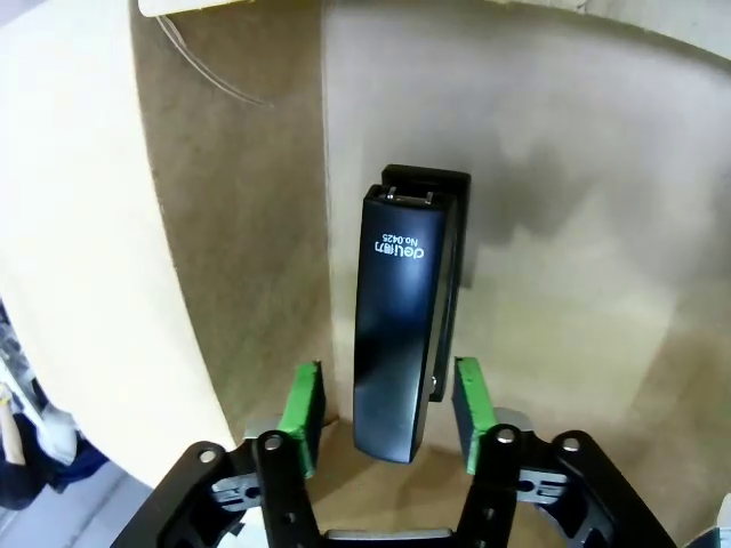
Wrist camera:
the black stapler near (400, 321) range from camera ... 13.9 cm
the point at (62, 353) range from camera ... 17.4 cm
spatial distance the black stapler near (400, 321) to the point at (344, 284) ... 5.9 cm
the point at (676, 214) distance from viewpoint ... 11.8 cm
farther from camera (the point at (423, 16) vs the point at (162, 103)) ... the point at (423, 16)
3D distance between the point at (585, 393) and the point at (62, 353) ... 26.4 cm
the point at (344, 284) camera distance ... 19.2 cm
distance camera to the point at (585, 393) ... 17.5 cm
